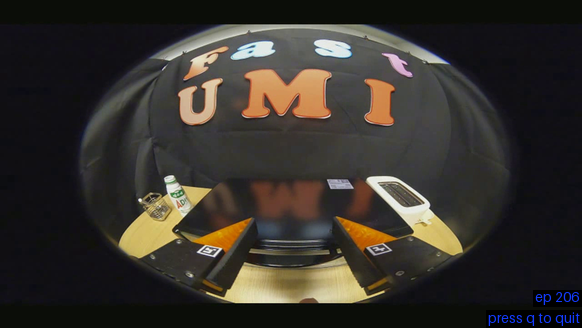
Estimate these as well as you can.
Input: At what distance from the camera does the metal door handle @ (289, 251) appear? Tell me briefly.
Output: The depth is 14 cm.
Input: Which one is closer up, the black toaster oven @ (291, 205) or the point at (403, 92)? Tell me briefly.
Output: The black toaster oven @ (291, 205).
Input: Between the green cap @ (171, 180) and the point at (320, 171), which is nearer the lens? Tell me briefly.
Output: The green cap @ (171, 180).
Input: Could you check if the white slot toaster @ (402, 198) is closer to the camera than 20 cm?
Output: no
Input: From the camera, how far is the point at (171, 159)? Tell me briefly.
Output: 65 cm.
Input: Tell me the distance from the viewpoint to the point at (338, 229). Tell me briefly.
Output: The depth is 12 cm.
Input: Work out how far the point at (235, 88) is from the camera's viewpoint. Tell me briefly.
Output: About 50 cm.
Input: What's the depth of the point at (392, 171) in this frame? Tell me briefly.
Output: Approximately 64 cm.
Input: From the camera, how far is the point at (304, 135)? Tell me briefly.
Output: It's 59 cm away.
